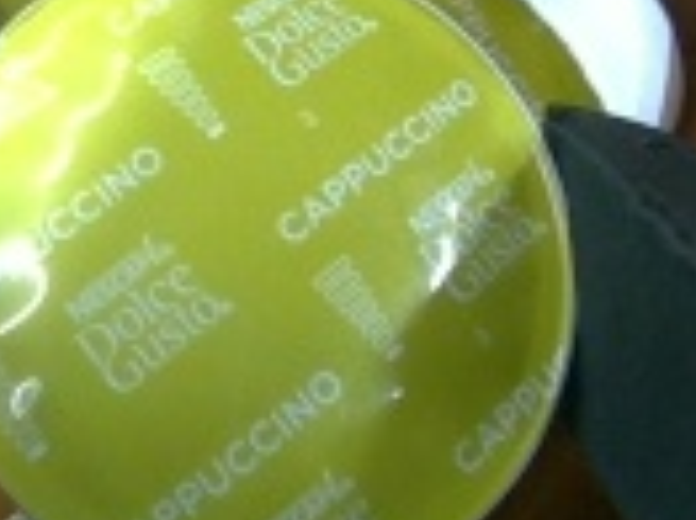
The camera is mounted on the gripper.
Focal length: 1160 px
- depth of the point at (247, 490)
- 8.2 cm
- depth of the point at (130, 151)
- 8.1 cm
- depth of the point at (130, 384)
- 7.9 cm
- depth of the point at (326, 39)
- 8.6 cm
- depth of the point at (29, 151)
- 8.0 cm
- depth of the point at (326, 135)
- 8.5 cm
